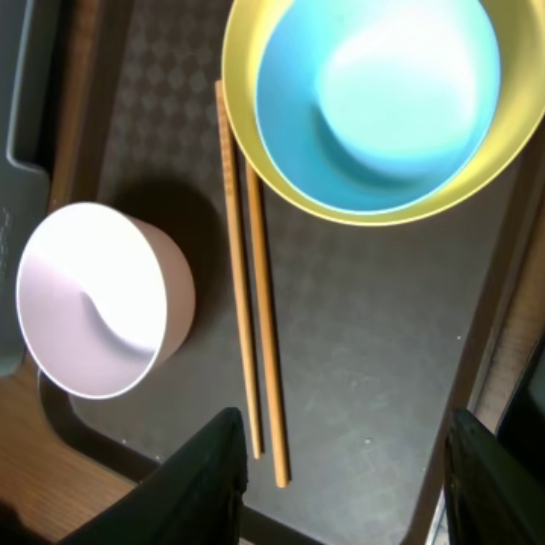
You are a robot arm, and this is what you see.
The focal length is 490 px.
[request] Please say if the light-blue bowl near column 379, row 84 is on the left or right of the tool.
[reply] Right.
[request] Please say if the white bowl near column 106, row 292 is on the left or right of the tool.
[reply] Left.
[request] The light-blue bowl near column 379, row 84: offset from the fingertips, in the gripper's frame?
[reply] Right: 0.021 meters, up: 0.052 meters, forward: 0.220 meters.
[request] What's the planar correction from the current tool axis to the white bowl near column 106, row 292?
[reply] Left: 0.166 meters, down: 0.087 meters.
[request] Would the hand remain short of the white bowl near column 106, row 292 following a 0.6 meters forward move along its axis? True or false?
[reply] False.
